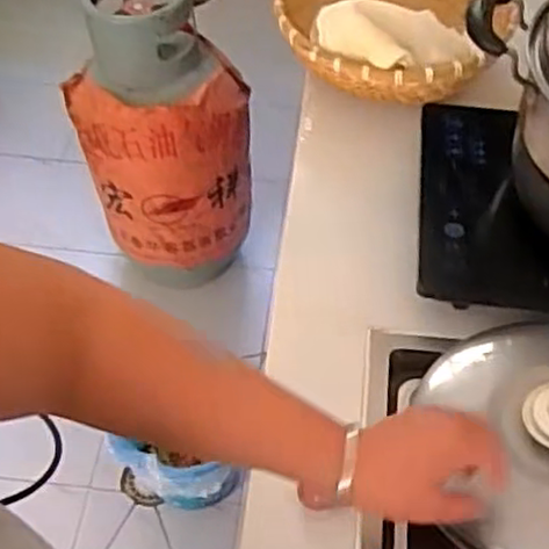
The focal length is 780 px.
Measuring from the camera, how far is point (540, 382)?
26.92 inches

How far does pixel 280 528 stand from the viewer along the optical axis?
0.69 metres

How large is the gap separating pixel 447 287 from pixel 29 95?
174.2cm

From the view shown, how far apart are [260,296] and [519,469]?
1.38 metres

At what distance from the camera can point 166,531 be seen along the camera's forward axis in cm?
148.2

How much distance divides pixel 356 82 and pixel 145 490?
3.086 ft

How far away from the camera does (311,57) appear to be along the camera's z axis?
91.9cm

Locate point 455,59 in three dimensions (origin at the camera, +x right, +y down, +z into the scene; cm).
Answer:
(20.9, -24.3, 90.9)

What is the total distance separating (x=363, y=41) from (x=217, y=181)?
2.252 ft

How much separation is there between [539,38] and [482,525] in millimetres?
448

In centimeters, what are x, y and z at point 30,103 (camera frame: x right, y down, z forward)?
(-65.6, -45.4, 219.6)

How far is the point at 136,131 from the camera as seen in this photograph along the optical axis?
55.40 inches

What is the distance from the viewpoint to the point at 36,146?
2.12 metres

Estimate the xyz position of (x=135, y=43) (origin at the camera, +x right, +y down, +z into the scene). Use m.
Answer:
(-0.235, -0.389, 1.383)

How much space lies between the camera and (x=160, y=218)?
1.57 m

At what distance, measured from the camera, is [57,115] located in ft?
7.02

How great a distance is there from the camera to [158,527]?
4.867ft
